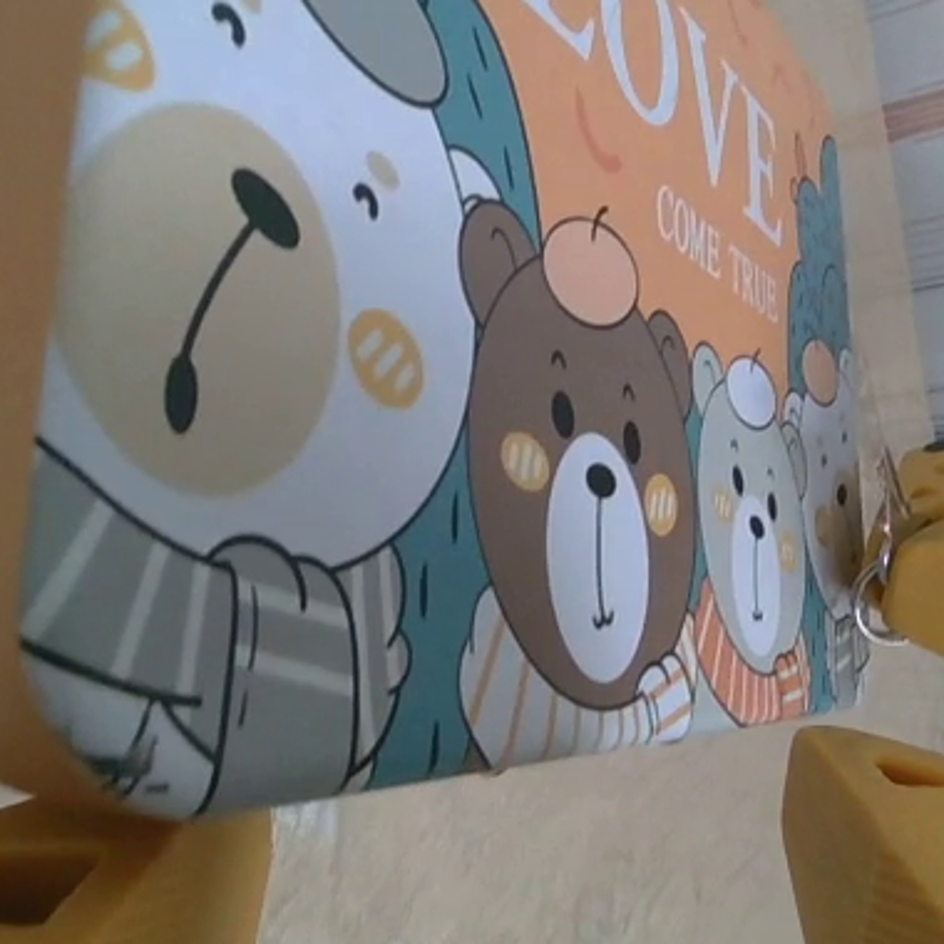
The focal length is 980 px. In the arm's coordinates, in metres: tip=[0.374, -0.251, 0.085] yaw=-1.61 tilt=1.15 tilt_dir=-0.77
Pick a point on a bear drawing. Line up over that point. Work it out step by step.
Bear drawing: pixel (577, 664)
Where the gripper would land: (530, 788)
Error right in the image ≈ 0.005 m
Error up in the image ≈ 0.012 m
Image right, in the arm's axes = (cos(yaw), sin(yaw)) = (cos(-1.61), sin(-1.61)) = (-0.039, -0.999)
Image up, in the arm's axes = (-sin(yaw), cos(yaw)) = (0.999, -0.039)
Move = error right × image right + error up × image up = 0.005 × (-0.039, -0.999) + 0.012 × (0.999, -0.039) = (0.012, -0.005) m
Target = tip + move = (0.374, -0.251) + (0.012, -0.005) = (0.386, -0.256) m
Length of the move = √(0.012² + (-0.005)²) = 0.013 m
Lined up before moving (within 0.02 m)? 0.013 < 0.02, so yes
